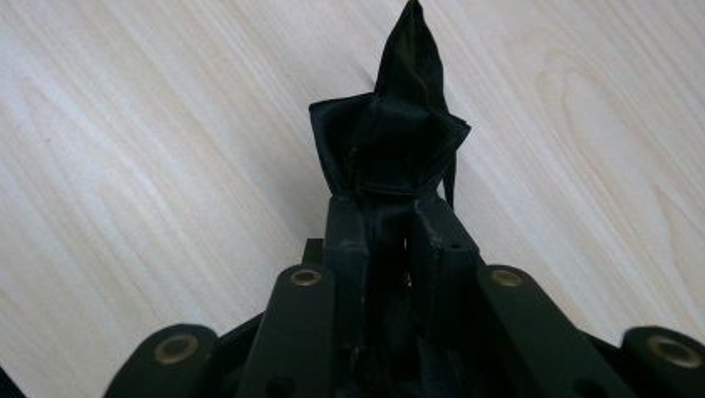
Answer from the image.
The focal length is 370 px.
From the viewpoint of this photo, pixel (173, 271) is 14.2 cm away.
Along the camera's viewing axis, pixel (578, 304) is 16.4 cm out.
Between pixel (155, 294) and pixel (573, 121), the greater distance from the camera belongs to pixel (573, 121).
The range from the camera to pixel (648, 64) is 18.0 cm.
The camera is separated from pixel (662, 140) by 17.7 cm.
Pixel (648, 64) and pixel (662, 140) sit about 3.8 cm from each other.
